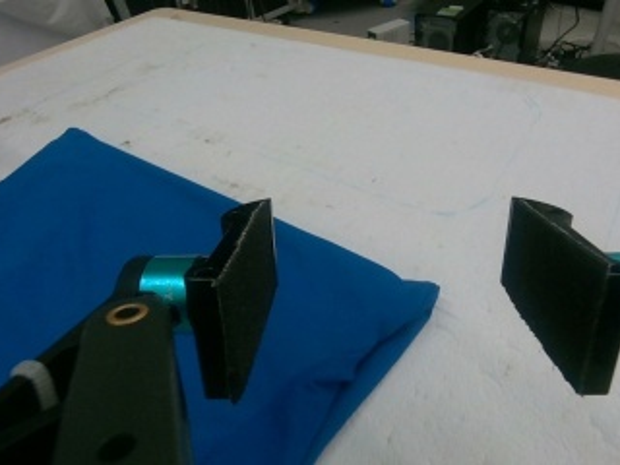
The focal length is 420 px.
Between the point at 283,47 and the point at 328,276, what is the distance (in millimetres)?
369

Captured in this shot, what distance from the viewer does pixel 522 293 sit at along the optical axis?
0.311 ft

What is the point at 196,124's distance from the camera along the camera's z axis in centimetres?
38.8

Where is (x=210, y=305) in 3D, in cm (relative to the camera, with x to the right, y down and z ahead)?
(-1.7, 1.3, 7.5)

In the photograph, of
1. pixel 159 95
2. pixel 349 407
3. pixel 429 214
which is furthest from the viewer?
pixel 159 95

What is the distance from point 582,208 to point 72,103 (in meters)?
0.482

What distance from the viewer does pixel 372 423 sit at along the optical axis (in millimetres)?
175

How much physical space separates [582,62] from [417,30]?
76.9 cm

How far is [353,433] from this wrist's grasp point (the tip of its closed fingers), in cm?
9.9

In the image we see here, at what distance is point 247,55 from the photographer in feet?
1.634

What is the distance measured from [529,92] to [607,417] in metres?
0.284

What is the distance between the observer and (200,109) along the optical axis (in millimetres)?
411

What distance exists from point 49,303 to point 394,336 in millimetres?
196

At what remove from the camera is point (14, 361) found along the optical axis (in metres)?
0.226

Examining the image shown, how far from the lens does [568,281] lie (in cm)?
7.6

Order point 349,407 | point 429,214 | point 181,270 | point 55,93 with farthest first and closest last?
point 55,93 > point 429,214 > point 349,407 > point 181,270

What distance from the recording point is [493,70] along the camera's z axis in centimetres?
38.6

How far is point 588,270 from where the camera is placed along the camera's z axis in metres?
0.071

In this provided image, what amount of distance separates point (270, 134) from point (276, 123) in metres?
0.019

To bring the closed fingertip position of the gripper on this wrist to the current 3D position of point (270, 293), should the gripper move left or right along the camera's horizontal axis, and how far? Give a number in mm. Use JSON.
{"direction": "left", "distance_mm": 29}

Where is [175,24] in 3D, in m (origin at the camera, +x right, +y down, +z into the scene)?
(-0.192, -0.300, 0.624)

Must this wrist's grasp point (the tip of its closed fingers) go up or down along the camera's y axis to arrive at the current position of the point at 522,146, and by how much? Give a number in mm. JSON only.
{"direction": "up", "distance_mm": 70}

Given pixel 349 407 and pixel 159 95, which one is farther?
pixel 159 95

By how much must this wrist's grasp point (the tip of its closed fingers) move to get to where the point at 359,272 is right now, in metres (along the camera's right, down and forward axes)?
(0.007, 0.015, 0.112)

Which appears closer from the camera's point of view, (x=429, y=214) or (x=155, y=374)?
(x=155, y=374)

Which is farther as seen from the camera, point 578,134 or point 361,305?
point 578,134

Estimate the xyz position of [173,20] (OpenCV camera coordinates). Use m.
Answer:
(-0.201, -0.314, 0.641)
